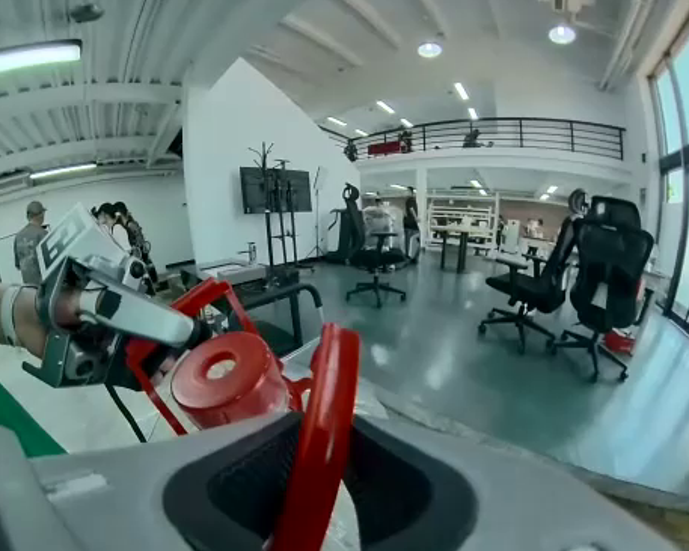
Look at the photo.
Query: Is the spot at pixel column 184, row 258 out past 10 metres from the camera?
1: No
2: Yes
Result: 1
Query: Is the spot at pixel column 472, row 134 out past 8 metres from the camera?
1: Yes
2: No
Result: 2
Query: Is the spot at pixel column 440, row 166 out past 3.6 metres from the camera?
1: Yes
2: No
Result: 1
